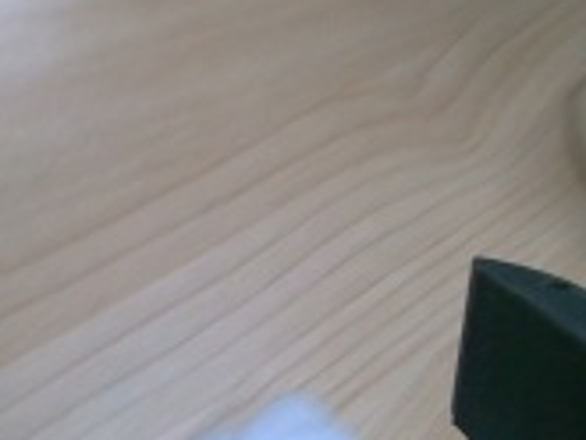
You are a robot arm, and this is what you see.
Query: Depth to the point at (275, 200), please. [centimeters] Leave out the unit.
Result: 24.1
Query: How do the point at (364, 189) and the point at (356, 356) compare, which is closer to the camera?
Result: point at (356, 356)
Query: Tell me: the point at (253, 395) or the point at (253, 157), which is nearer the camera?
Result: point at (253, 395)
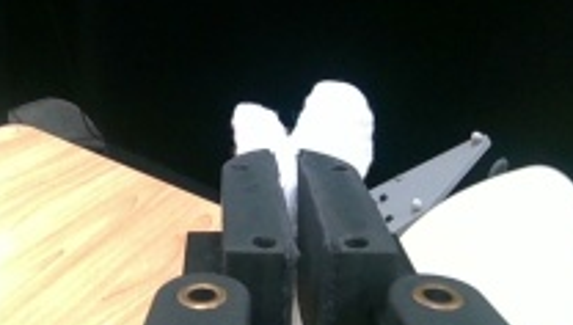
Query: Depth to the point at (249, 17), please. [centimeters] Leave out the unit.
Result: 122.4
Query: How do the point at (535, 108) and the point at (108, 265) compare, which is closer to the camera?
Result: point at (108, 265)
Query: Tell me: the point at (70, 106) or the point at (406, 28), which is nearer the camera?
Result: point at (406, 28)
